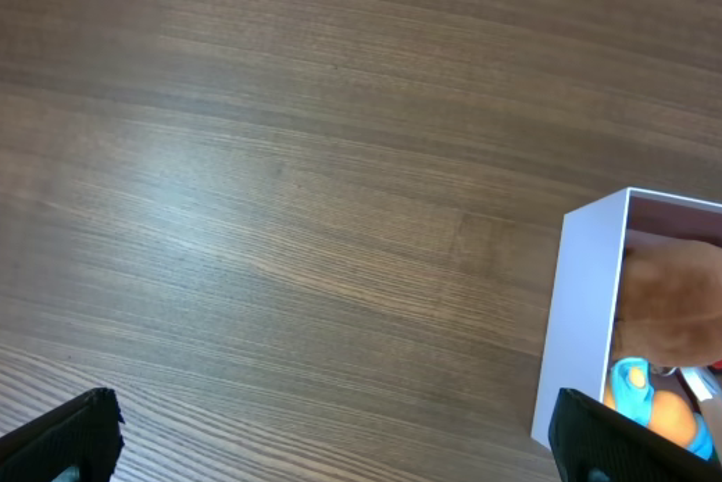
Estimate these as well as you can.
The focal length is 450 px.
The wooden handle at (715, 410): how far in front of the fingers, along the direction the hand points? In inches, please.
6.6 inches more.
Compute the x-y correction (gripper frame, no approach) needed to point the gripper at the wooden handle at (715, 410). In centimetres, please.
The gripper should go 27.2 centimetres to the right and 17.3 centimetres down.
